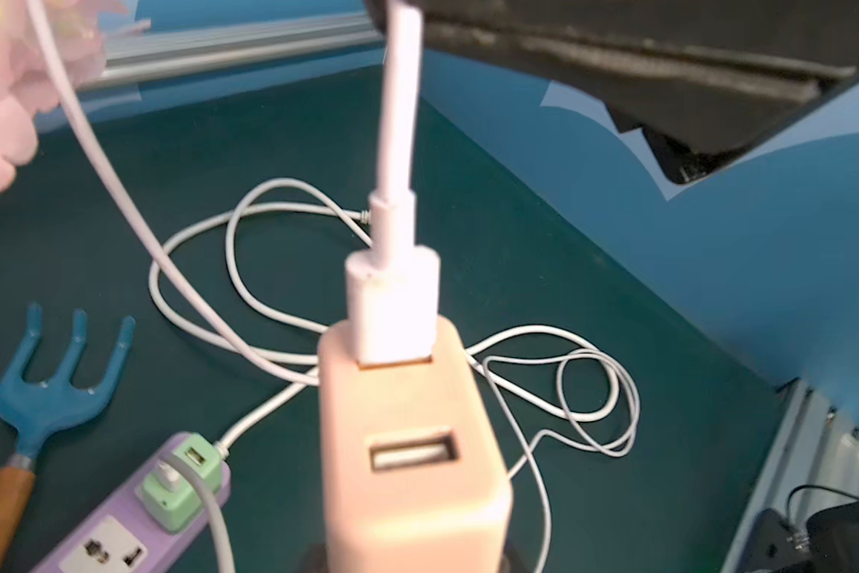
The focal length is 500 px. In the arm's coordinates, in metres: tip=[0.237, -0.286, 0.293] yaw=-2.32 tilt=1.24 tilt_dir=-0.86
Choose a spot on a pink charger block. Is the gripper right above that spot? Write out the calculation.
Pink charger block: pixel (410, 479)
Where the gripper would land: (408, 550)
Gap right in the picture ≈ -0.008 m
Gap up in the picture ≈ 0.000 m
Picture right, in the arm's axes = (cos(yaw), sin(yaw)) = (cos(-2.32), sin(-2.32)) = (-0.681, -0.732)
Picture up, in the arm's axes = (-sin(yaw), cos(yaw)) = (0.732, -0.681)
Move = gap right × picture right + gap up × picture up = -0.008 × (-0.681, -0.732) + 0.000 × (0.732, -0.681) = (0.005, 0.006) m
Target = tip + move = (0.237, -0.286) + (0.005, 0.006) = (0.242, -0.280) m
Length of the move = √(0.005² + 0.006²) = 0.008 m
Lined up (within 0.02 m)? 0.008 < 0.02, so yes
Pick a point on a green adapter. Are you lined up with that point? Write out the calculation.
Green adapter: pixel (169, 505)
Where the gripper would land: (408, 550)
Gap right in the picture ≈ -0.074 m
Gap up in the picture ≈ 0.074 m
Picture right, in the arm's axes = (cos(yaw), sin(yaw)) = (cos(-2.32), sin(-2.32)) = (-0.681, -0.732)
Picture up, in the arm's axes = (-sin(yaw), cos(yaw)) = (0.732, -0.681)
Move = gap right × picture right + gap up × picture up = -0.074 × (-0.681, -0.732) + 0.074 × (0.732, -0.681) = (0.105, 0.004) m
Target = tip + move = (0.237, -0.286) + (0.105, 0.004) = (0.342, -0.282) m
Length of the move = √(0.105² + 0.004²) = 0.105 m
Lined up (within 0.02 m)? 0.105 ≥ 0.02, so no
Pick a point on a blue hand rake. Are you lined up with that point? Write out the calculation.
Blue hand rake: pixel (44, 399)
Where the gripper would land: (408, 550)
Gap right in the picture ≈ -0.178 m
Gap up in the picture ≈ 0.144 m
Picture right, in the arm's axes = (cos(yaw), sin(yaw)) = (cos(-2.32), sin(-2.32)) = (-0.681, -0.732)
Picture up, in the arm's axes = (-sin(yaw), cos(yaw)) = (0.732, -0.681)
Move = gap right × picture right + gap up × picture up = -0.178 × (-0.681, -0.732) + 0.144 × (0.732, -0.681) = (0.227, 0.032) m
Target = tip + move = (0.237, -0.286) + (0.227, 0.032) = (0.464, -0.254) m
Length of the move = √(0.227² + 0.032²) = 0.229 m
Lined up (within 0.02 m)? 0.229 ≥ 0.02, so no
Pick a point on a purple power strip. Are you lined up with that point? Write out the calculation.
Purple power strip: pixel (75, 561)
Where the gripper would land: (408, 550)
Gap right in the picture ≈ -0.118 m
Gap up in the picture ≈ 0.051 m, ignoring height (the point only appears below the landing spot because of the viewpoint)
Picture right, in the arm's axes = (cos(yaw), sin(yaw)) = (cos(-2.32), sin(-2.32)) = (-0.681, -0.732)
Picture up, in the arm's axes = (-sin(yaw), cos(yaw)) = (0.732, -0.681)
Move = gap right × picture right + gap up × picture up = -0.118 × (-0.681, -0.732) + 0.051 × (0.732, -0.681) = (0.118, 0.052) m
Target = tip + move = (0.237, -0.286) + (0.118, 0.052) = (0.355, -0.234) m
Length of the move = √(0.118² + 0.052²) = 0.129 m
Lined up (within 0.02 m)? 0.129 ≥ 0.02, so no
